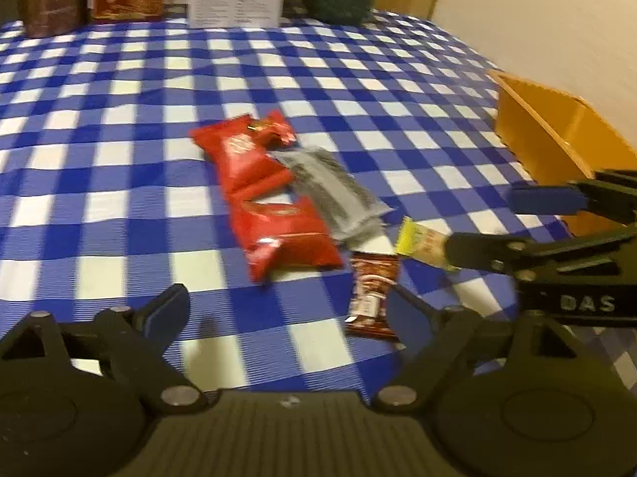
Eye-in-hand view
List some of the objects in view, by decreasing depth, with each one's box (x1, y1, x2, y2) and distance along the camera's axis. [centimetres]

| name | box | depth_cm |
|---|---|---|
| red snack packet | [191, 115, 292, 202] | 24.5 |
| silver plastic packet | [271, 147, 392, 242] | 22.9 |
| yellow candy packet | [395, 217, 457, 271] | 22.6 |
| brown candy wrapper | [345, 252, 400, 341] | 20.4 |
| red snack packet | [230, 197, 343, 282] | 19.4 |

